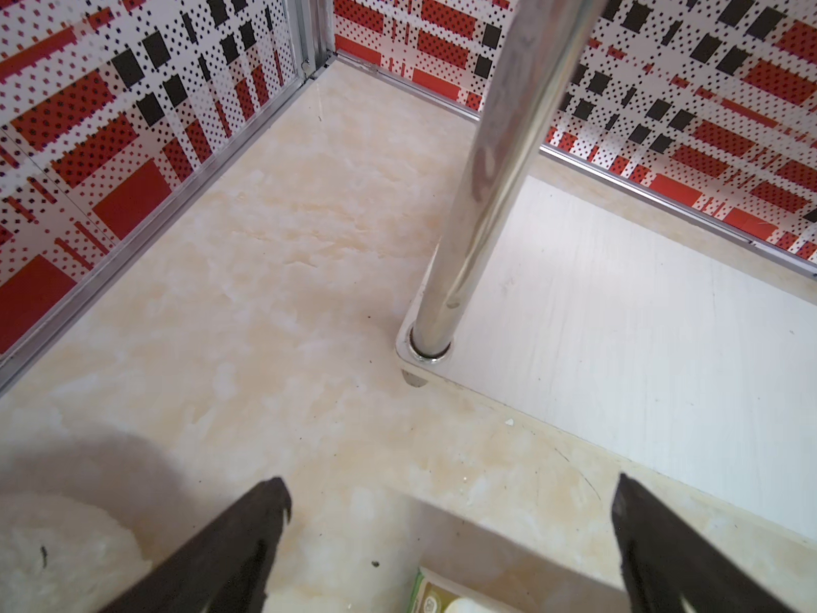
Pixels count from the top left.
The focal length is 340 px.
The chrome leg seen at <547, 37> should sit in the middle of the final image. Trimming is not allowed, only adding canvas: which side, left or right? right
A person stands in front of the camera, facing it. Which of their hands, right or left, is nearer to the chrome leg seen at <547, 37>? left
